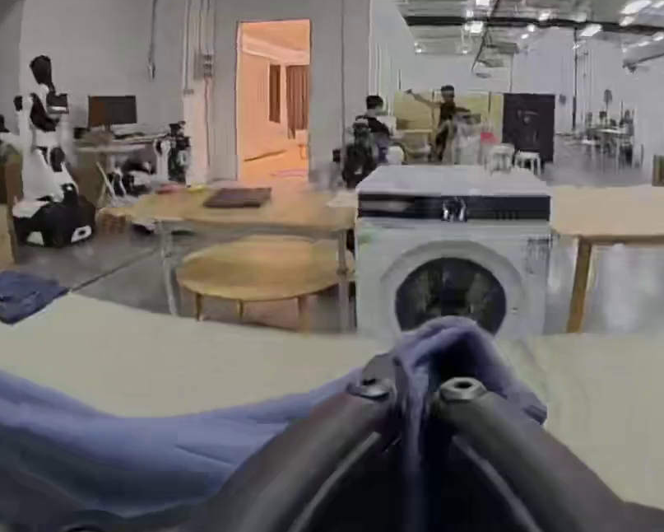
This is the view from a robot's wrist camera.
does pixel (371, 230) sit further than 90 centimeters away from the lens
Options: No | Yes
Yes
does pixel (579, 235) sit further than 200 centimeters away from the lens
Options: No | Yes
No
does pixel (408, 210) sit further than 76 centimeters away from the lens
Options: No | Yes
Yes
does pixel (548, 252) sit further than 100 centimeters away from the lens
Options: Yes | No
Yes
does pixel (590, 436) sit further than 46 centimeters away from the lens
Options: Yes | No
Yes
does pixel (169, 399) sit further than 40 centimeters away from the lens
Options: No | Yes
Yes
